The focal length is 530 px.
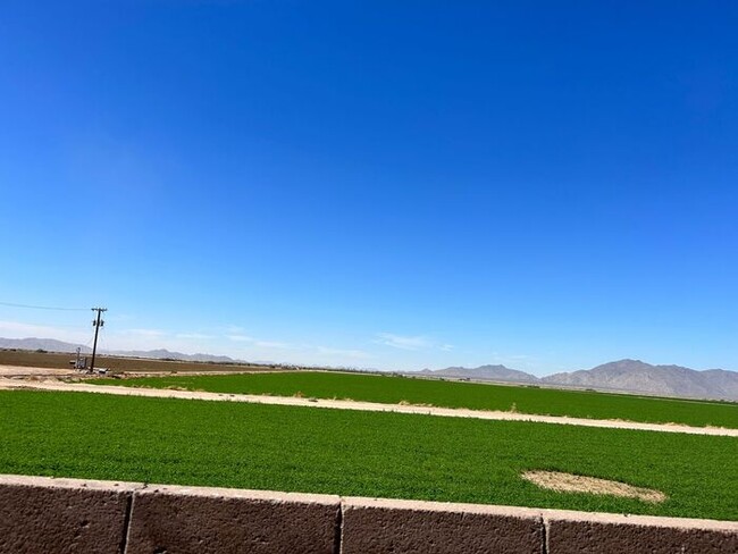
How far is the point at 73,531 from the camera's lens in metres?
4.80

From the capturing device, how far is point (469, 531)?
4.95 metres

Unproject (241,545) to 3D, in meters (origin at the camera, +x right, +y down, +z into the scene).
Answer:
(-1.18, 2.49, 4.87)

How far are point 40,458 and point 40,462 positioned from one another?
60 centimetres

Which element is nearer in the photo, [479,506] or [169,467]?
[479,506]

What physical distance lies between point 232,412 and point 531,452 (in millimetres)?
14128

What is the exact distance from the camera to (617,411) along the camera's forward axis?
2192 inches

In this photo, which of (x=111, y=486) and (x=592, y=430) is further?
(x=592, y=430)

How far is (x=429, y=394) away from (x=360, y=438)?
49.9m

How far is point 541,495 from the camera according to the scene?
11156 mm

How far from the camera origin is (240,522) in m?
4.89

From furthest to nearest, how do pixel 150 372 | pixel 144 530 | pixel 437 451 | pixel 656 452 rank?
pixel 150 372 → pixel 656 452 → pixel 437 451 → pixel 144 530

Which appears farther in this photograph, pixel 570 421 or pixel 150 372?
pixel 150 372

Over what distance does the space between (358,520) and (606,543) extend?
2.36m

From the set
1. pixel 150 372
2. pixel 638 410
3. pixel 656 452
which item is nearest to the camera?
pixel 656 452

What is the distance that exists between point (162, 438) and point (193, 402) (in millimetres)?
15173

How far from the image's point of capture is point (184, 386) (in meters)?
47.9

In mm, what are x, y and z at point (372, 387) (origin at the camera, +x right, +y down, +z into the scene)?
(552, 15373, 73000)

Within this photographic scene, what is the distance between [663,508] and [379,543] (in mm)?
8993

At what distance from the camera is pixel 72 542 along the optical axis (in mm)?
4781

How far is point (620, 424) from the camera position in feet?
127

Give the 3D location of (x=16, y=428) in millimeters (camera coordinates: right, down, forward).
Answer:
(-10558, 4539, 15742)

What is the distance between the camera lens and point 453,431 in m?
23.2
